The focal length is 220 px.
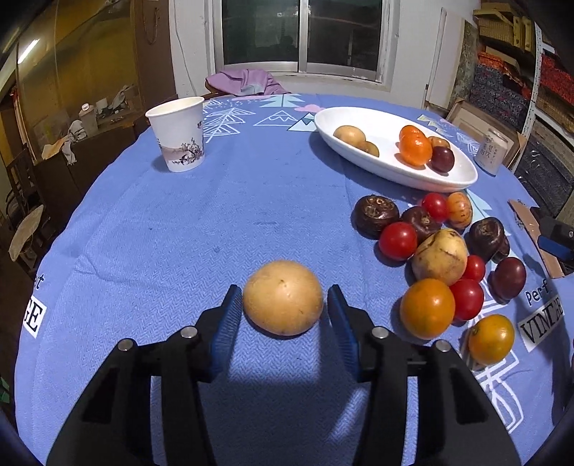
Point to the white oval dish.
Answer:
(380,143)

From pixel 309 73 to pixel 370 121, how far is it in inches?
44.66

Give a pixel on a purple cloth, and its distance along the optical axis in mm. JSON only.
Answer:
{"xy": [244, 81], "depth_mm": 875}

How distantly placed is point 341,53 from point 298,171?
1.425 meters

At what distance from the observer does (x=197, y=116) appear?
21.4 centimetres

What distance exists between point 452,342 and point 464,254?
0.063 m

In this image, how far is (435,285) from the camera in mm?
108

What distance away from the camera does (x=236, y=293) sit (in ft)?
0.372

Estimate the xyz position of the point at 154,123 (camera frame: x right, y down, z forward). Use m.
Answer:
(-0.147, -0.128, 0.194)

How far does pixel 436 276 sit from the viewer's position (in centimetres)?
12.0

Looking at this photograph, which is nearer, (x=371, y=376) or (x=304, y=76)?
(x=371, y=376)

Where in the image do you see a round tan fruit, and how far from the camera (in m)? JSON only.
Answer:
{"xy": [283, 297], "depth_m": 0.104}

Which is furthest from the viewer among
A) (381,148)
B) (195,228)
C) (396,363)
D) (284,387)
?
(381,148)

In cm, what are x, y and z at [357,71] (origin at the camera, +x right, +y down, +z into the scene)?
(49.3, -111.2, 111.7)

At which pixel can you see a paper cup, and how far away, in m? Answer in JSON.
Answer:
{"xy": [178, 134], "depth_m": 0.210}

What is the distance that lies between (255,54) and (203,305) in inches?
60.89

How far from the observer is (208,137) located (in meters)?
0.321

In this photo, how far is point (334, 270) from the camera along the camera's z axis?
155 mm

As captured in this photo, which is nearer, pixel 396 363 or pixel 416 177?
pixel 396 363

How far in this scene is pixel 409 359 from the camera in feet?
0.199

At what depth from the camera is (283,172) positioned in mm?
239
